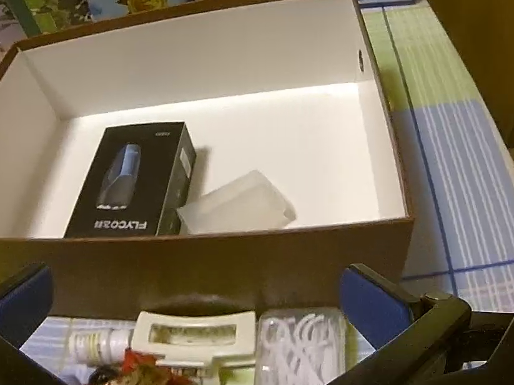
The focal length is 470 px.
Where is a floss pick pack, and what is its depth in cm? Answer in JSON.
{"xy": [301, 343], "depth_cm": 27.8}
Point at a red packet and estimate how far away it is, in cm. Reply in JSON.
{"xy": [145, 374], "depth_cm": 26.8}
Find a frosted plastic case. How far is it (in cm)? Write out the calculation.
Location: (242, 206)
Edge pixels: (180, 208), (286, 197)
Span in pixels = sqrt((286 - 180)^2 + (208 - 197)^2) = 107 px
Physical span: about 8.6 cm
Depth = focal length * physical span / span in pixels = 470 * 8.6 / 107 = 37.8 cm
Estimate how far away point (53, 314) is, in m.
0.363
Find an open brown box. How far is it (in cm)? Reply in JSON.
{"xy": [148, 274], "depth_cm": 27.5}
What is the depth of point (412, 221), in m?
0.210
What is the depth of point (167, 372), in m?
0.275
